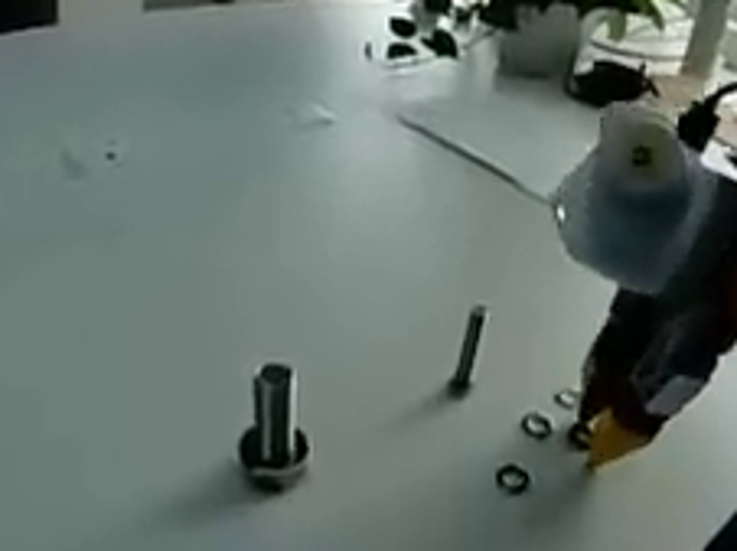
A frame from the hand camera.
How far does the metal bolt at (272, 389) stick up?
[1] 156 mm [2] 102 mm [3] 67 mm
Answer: 3
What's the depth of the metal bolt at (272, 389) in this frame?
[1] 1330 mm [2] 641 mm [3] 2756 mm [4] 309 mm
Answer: 4
